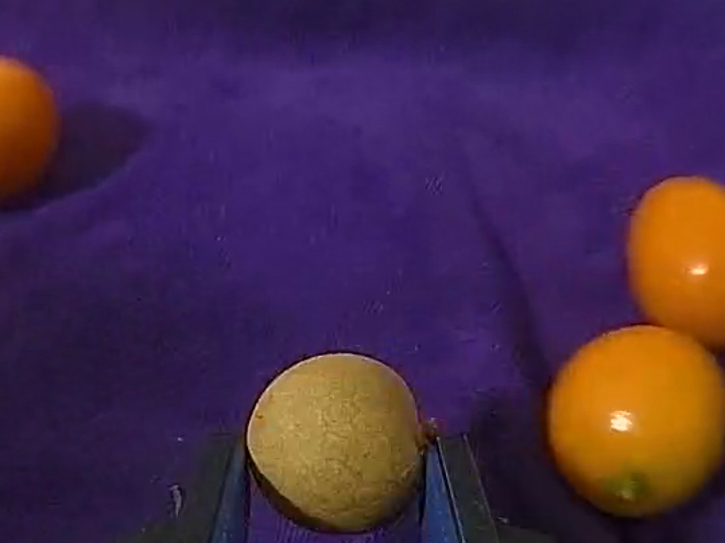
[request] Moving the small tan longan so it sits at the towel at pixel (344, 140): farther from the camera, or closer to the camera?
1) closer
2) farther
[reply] 2) farther
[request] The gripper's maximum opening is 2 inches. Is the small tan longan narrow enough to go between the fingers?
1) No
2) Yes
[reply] 2) Yes
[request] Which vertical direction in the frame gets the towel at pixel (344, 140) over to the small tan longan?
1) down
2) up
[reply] 1) down
